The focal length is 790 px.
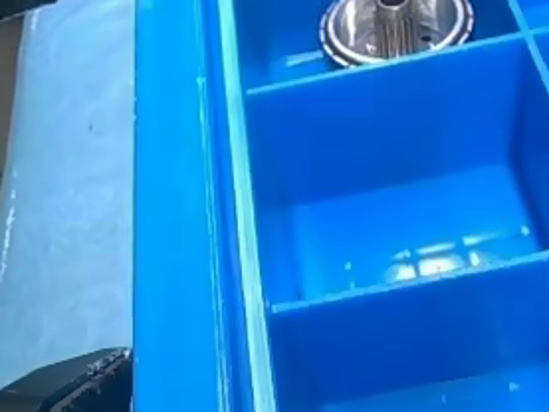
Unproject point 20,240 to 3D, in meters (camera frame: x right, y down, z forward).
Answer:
(-0.066, 0.009, 0.208)

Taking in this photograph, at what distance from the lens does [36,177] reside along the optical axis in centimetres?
22.1

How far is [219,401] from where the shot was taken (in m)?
0.101

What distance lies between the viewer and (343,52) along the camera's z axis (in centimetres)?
17.7

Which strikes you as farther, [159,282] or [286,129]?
[286,129]

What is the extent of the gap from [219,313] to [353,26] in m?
0.094

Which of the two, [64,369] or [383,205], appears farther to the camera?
[383,205]

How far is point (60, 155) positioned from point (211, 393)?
0.453ft

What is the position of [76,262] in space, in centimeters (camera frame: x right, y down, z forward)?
(-5.0, 1.4, 19.9)

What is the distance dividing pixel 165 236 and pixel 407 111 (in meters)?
0.065

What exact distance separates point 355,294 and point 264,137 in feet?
0.160

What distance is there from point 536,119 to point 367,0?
4.9 centimetres

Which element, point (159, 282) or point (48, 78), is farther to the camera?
point (48, 78)

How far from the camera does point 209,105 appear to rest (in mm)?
138

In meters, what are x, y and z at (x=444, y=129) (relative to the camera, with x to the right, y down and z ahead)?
(0.036, -0.016, 0.168)

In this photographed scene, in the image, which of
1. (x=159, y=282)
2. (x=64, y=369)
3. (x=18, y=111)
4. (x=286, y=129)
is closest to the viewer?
(x=64, y=369)

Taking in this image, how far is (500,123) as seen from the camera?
6.62 inches

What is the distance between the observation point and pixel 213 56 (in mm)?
153

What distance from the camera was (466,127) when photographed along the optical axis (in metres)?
0.168

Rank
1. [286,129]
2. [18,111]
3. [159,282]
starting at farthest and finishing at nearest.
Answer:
[18,111] → [286,129] → [159,282]

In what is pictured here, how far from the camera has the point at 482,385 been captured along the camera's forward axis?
0.483 feet

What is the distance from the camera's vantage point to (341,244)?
0.568ft

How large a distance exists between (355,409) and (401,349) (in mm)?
18
